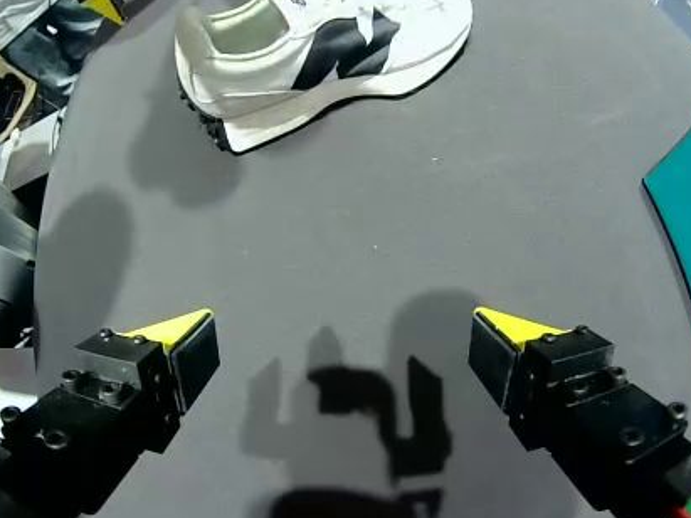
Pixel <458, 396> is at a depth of 22.1 centimeters.
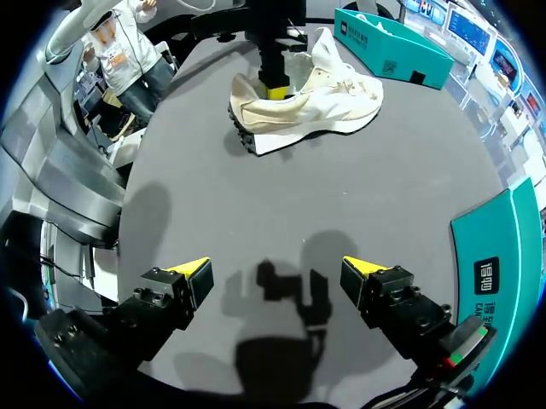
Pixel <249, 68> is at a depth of 40.1 centimeters.
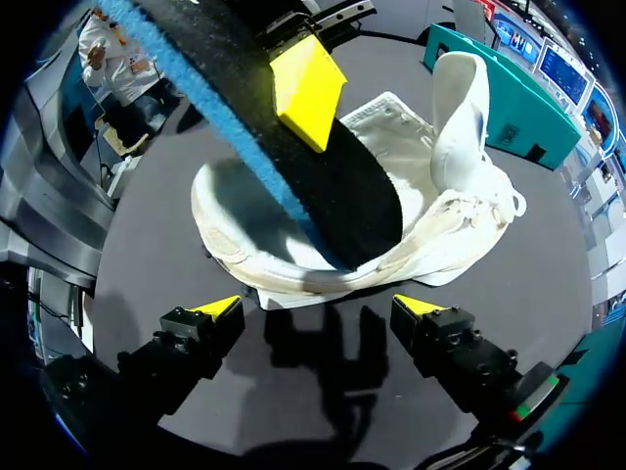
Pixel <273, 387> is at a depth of 13.5 centimeters.
